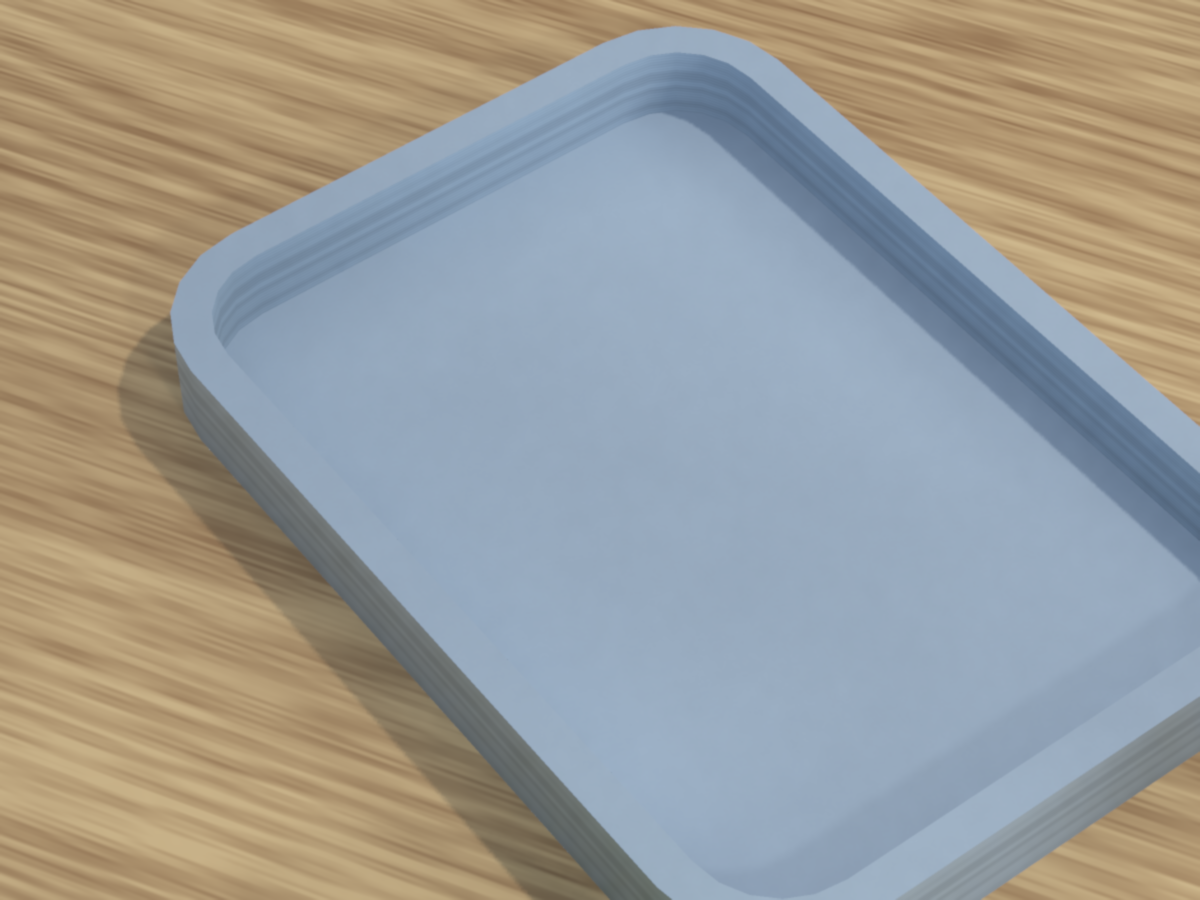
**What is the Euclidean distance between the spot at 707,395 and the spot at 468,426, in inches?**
1.7

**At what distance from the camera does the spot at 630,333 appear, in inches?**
24.0

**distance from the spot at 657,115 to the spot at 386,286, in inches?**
2.7

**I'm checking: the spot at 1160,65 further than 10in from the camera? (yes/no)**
Yes.

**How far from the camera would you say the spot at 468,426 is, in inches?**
23.4

